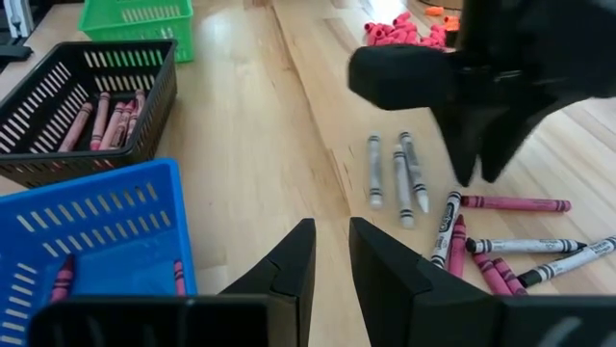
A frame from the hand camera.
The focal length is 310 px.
Operator: For the grey crayon at [552, 245] to end up at the blue slotted plastic basket at [108, 217], does it shift right or left?
Robot: left
Operator: Are the jaws located right of the white crayon at [407, 220] in this frame? Answer yes or no.
Robot: no
